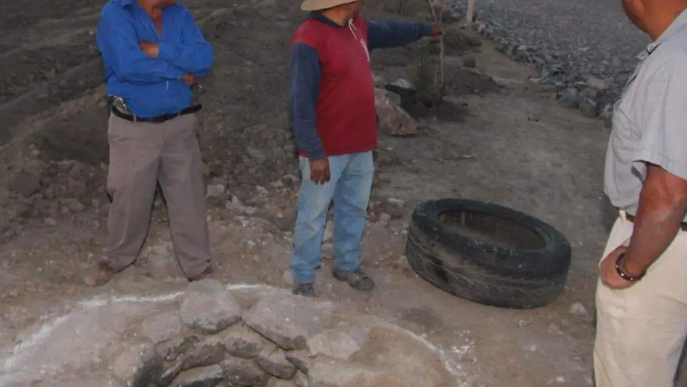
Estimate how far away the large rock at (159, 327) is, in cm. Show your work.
Opposite edges: (142, 334), (180, 320)
True size: about 20.9 cm
Size in the image = sqrt((180 - 142)^2 + (334 - 320)^2) = 40 px
Focal length: about 690 px
Depth = focal length * true size / size in the image = 690 * 20.9 / 40 = 360.5 cm
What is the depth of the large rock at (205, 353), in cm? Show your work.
Opposite edges: (182, 360), (225, 351)
True size: about 23.3 cm
Size in the image = sqrt((225 - 182)^2 + (360 - 351)^2) = 44 px
Depth = focal length * true size / size in the image = 690 * 23.3 / 44 = 365.4 cm
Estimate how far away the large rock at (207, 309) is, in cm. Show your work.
Opposite edges: (179, 310), (242, 310)
True size: about 33.2 cm
Size in the image = 242 - 179 = 63 px
Depth = focal length * true size / size in the image = 690 * 33.2 / 63 = 363.6 cm
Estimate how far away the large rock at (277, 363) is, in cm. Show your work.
Opposite edges: (259, 353), (292, 377)
True size: about 20.9 cm
Size in the image = sqrt((292 - 259)^2 + (377 - 353)^2) = 41 px
Depth = focal length * true size / size in the image = 690 * 20.9 / 41 = 351.7 cm
